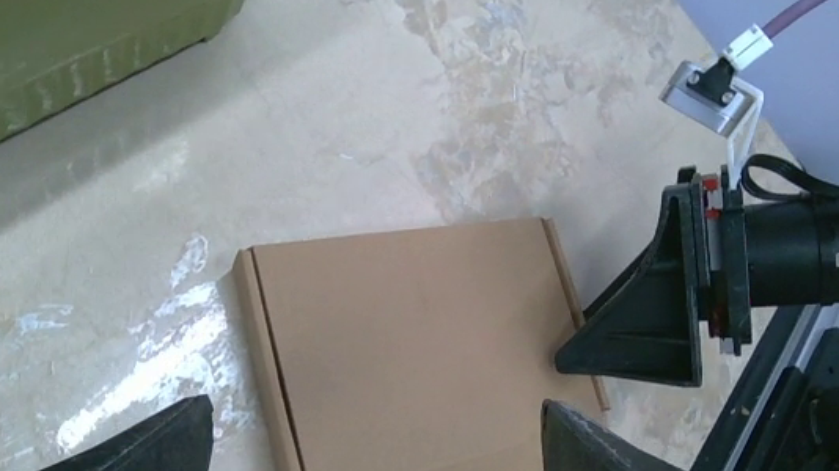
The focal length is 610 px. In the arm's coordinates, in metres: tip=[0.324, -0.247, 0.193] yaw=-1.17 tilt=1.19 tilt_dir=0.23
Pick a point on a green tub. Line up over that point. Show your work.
Green tub: pixel (18, 21)
Going straight down, the gripper lands at: (240, 461)
Error right in the picture ≈ -0.108 m
Error up in the picture ≈ 0.138 m
Picture right, in the arm's axes = (cos(yaw), sin(yaw)) = (cos(-1.17), sin(-1.17)) = (0.390, -0.921)
Picture up, in the arm's axes = (-sin(yaw), cos(yaw)) = (0.921, 0.390)
Move = error right × picture right + error up × picture up = -0.108 × (0.390, -0.921) + 0.138 × (0.921, 0.390) = (0.085, 0.153) m
New position = tip + move = (0.324, -0.247) + (0.085, 0.153) = (0.409, -0.094) m
Length of the move = √(0.085² + 0.153²) = 0.175 m
Lined up to begin with (within 0.02 m)? 0.175 ≥ 0.02, so no
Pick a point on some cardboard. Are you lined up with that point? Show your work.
Cardboard: pixel (403, 347)
Going straight down, the gripper lands at: (240, 461)
Error right in the picture ≈ 0.076 m
Error up in the picture ≈ 0.060 m
Picture right, in the arm's axes = (cos(yaw), sin(yaw)) = (cos(-1.17), sin(-1.17)) = (0.390, -0.921)
Picture up, in the arm's axes = (-sin(yaw), cos(yaw)) = (0.921, 0.390)
Move = error right × picture right + error up × picture up = 0.076 × (0.390, -0.921) + 0.060 × (0.921, 0.390) = (0.085, -0.047) m
New position = tip + move = (0.324, -0.247) + (0.085, -0.047) = (0.409, -0.294) m
Length of the move = √(0.085² + (-0.047)²) = 0.097 m
Lined up (within 0.02 m)? 0.097 ≥ 0.02, so no
